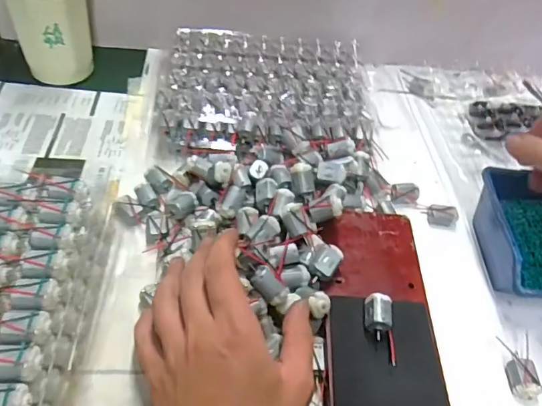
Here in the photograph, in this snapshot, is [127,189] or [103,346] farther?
[127,189]

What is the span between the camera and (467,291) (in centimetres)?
42.4

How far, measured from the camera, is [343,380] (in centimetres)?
32.8

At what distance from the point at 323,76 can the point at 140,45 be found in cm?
24.1

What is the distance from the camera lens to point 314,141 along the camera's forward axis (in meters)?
0.476

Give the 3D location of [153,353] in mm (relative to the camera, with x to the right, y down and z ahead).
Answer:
(-77, 99, 307)

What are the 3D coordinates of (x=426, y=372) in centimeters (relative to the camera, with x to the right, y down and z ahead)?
(10.9, 12.0, 33.0)

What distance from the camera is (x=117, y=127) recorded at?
0.510 meters

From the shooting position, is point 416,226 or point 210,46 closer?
point 416,226

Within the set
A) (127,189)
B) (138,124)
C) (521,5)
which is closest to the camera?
(127,189)

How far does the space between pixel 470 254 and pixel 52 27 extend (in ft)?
1.570

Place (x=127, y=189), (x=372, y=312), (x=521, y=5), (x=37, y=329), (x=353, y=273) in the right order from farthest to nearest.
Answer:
(x=521, y=5) > (x=127, y=189) > (x=353, y=273) > (x=372, y=312) > (x=37, y=329)

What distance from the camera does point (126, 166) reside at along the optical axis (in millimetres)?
472

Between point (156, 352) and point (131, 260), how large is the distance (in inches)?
4.60

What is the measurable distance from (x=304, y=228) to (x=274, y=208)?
0.118ft

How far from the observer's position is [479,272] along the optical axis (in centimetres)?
43.0

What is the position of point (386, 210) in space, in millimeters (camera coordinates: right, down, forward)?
(111, 7, 452)

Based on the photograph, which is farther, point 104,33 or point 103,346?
point 104,33

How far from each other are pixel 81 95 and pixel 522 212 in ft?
1.575

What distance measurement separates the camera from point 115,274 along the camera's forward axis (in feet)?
1.283

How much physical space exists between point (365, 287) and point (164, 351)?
0.167 meters

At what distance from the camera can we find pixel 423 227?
46.3 centimetres

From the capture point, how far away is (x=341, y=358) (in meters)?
0.338
